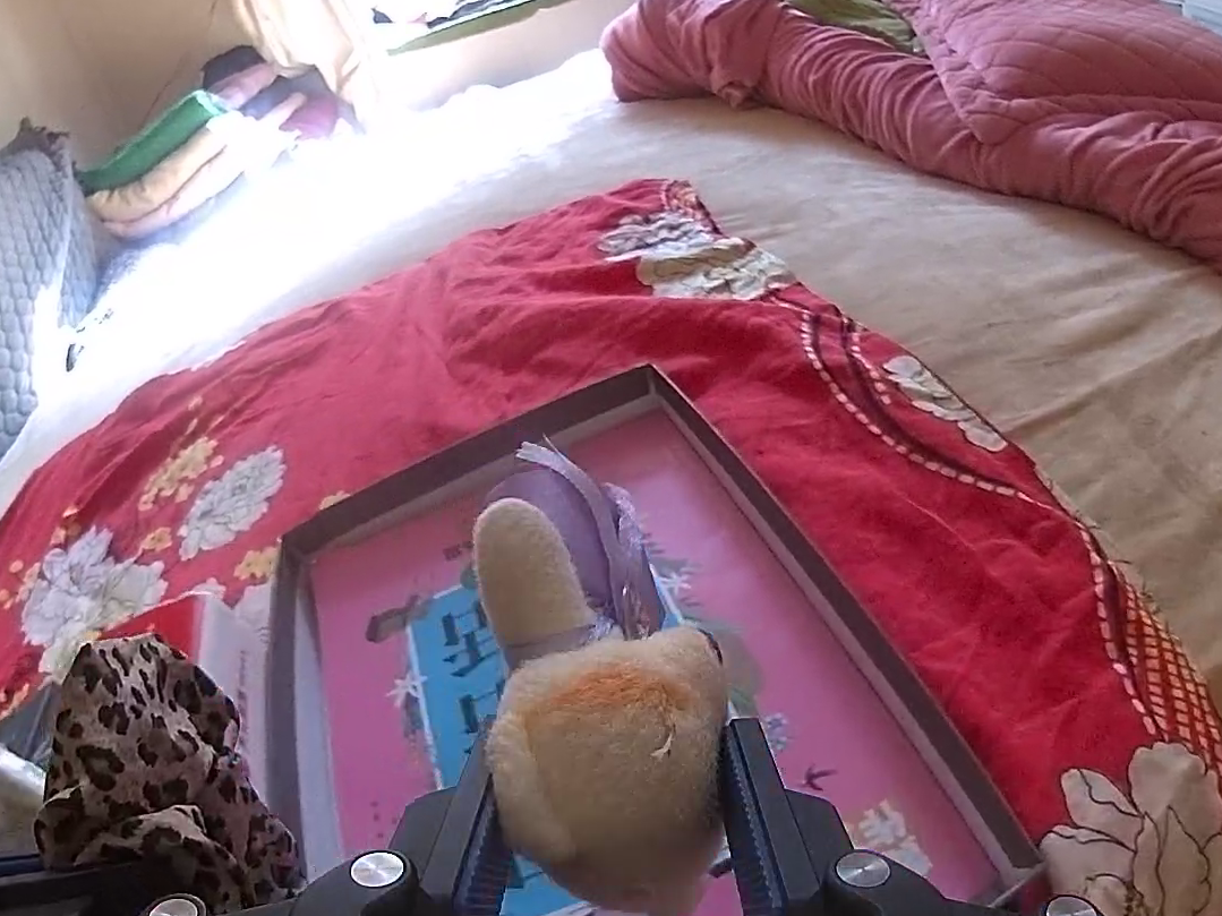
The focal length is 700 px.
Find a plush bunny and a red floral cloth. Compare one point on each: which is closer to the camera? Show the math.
Plush bunny: at (606, 728), depth ≈ 9.9 cm
Red floral cloth: at (1091, 718), depth ≈ 19.3 cm
Comparison: 9.9 < 19.3
Closer: plush bunny
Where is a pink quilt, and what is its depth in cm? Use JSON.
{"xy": [1135, 79], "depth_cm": 38.1}
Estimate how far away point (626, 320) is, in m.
0.417
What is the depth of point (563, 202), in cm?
66.8
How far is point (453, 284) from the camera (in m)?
0.549
